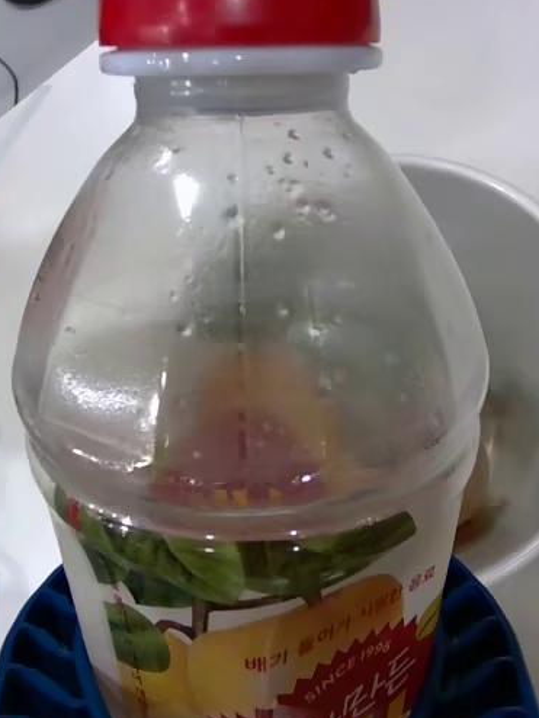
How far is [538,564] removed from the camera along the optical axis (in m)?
0.412

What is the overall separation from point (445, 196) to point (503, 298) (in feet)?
0.216

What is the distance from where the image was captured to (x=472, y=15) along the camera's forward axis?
0.569 m

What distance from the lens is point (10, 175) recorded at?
0.676m

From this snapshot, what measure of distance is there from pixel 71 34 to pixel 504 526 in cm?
219.2

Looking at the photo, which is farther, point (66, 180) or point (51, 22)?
point (51, 22)

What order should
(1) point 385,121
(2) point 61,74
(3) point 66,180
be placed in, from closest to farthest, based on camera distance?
1. (1) point 385,121
2. (3) point 66,180
3. (2) point 61,74

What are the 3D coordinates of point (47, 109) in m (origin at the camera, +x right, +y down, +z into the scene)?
(-0.271, -0.304, 0.691)

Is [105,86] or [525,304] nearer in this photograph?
[525,304]

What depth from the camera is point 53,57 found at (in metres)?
1.922

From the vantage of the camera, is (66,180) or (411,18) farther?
(66,180)

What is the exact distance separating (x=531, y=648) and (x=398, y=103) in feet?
1.587

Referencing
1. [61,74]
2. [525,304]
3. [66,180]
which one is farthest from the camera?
[61,74]

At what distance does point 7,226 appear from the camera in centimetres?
65.2

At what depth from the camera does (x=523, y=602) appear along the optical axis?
40.7 cm

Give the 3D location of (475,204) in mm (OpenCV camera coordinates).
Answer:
(99, -74, 276)

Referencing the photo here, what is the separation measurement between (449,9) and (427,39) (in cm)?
4.0

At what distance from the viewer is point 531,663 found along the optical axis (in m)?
0.395

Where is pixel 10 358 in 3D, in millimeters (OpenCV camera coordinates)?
(-273, -1, 595)

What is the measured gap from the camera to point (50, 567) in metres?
0.510

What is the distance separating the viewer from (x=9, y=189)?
0.668 metres

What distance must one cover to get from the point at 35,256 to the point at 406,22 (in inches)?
18.18

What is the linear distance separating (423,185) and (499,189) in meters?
0.040
